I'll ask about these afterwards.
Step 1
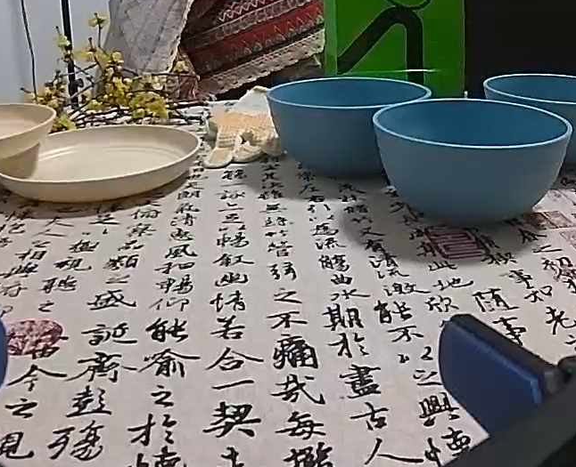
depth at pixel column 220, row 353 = 33.6 cm
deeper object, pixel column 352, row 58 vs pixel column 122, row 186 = pixel column 352, row 58
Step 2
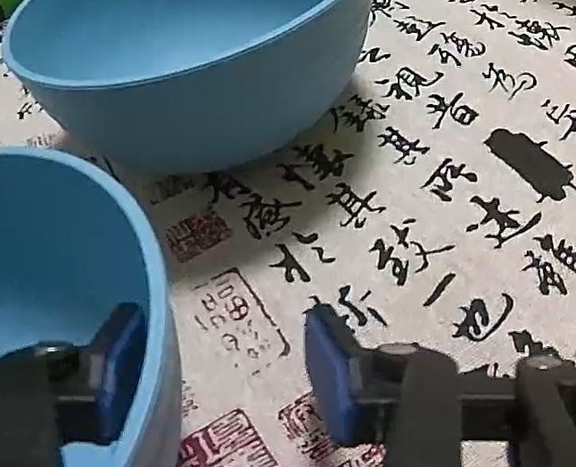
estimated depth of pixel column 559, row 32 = 28.3 cm
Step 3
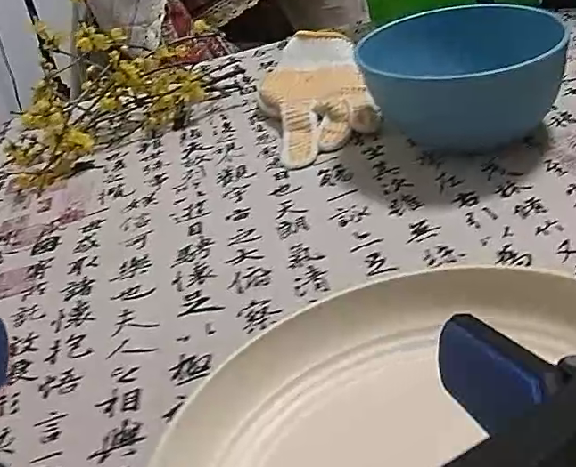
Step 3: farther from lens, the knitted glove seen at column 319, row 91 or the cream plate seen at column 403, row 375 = the knitted glove
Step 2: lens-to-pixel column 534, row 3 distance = 30.4 cm
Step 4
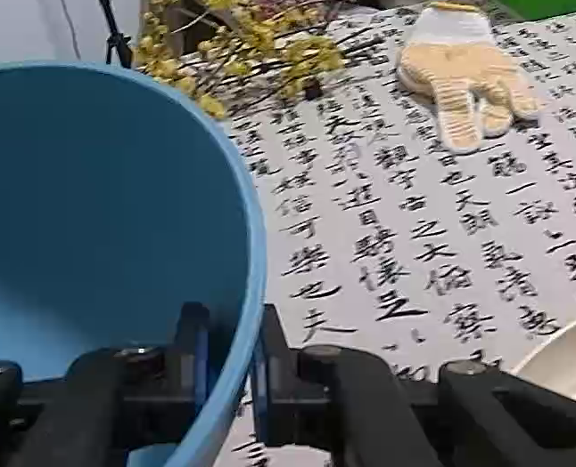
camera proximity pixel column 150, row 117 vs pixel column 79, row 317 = pixel column 150, row 117
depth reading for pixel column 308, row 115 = 53.3 cm
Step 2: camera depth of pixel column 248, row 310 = 21.6 cm
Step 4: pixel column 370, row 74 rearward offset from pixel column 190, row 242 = 41.0 cm
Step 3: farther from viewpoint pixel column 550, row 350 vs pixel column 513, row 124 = pixel column 513, row 124
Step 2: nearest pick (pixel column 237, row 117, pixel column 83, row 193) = pixel column 83, row 193
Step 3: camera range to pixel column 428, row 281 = 27.5 cm
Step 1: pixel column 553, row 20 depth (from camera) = 73.4 cm
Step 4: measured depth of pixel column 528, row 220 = 37.1 cm
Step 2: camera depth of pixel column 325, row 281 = 21.7 cm
